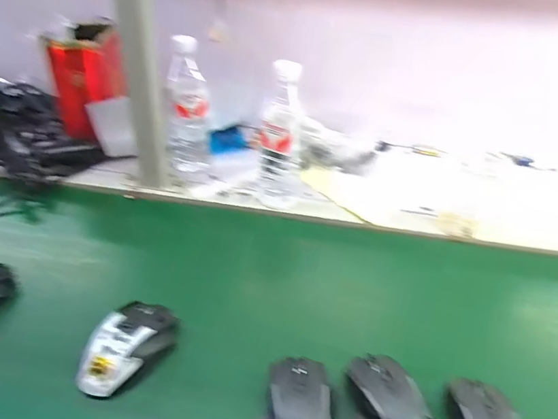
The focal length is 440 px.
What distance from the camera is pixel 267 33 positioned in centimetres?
77.2

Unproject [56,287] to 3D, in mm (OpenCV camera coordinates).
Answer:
(-295, 103, 584)

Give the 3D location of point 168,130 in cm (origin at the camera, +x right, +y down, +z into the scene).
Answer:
(-18.1, -13.0, 72.3)

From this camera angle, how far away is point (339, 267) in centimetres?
79.8

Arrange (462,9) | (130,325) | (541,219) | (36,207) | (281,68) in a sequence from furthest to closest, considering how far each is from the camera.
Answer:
(462,9) > (541,219) > (36,207) > (281,68) > (130,325)

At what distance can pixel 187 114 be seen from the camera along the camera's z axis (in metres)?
0.731

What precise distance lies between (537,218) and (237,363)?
0.566 meters

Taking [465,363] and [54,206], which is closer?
[54,206]

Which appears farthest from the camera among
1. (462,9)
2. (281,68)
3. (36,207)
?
(462,9)

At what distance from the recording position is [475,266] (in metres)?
0.827

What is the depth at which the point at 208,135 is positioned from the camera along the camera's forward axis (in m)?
0.782

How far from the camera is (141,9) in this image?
22.89 inches

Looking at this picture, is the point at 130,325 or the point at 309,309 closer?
the point at 130,325

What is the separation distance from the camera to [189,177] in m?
0.775

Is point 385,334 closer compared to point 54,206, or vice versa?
point 54,206

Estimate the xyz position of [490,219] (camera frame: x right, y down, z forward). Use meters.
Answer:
(0.355, 0.017, 0.742)

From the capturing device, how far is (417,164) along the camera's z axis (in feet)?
2.772

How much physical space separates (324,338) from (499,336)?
1.072ft

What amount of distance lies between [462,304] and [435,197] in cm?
21.4

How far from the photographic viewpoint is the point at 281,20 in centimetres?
77.8

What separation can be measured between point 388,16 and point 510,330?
0.626 metres

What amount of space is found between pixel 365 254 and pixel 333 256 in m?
0.064

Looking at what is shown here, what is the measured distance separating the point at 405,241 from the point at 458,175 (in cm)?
16.1
